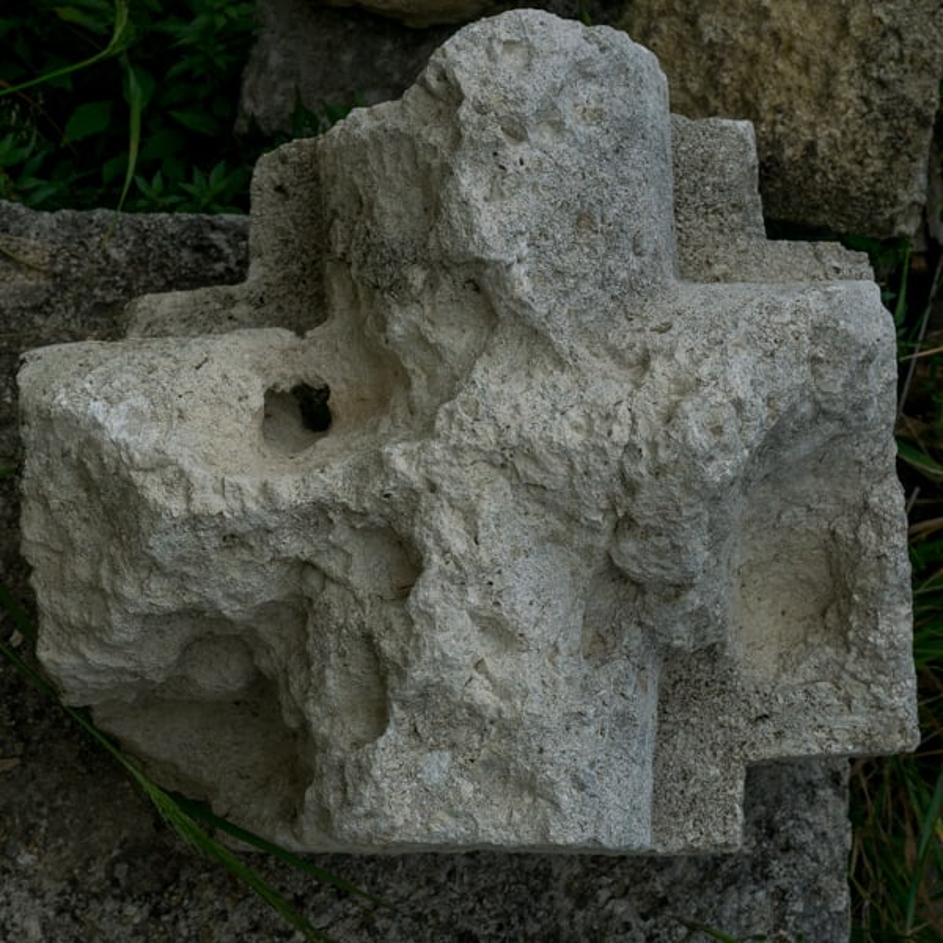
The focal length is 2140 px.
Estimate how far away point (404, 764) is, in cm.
93.1
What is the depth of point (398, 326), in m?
0.970
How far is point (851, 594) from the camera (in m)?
1.024
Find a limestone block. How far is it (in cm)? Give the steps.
Position in the image: (491, 483)
Edges: (44, 627), (893, 351)
Span in pixels = √((893 − 44)² + (627 − 351)²) = 893 px
Physical span ≈ 40.0 cm
Distance = focal length × physical span ÷ span in pixels = 2140 × 40.0 ÷ 893 = 95.9 cm
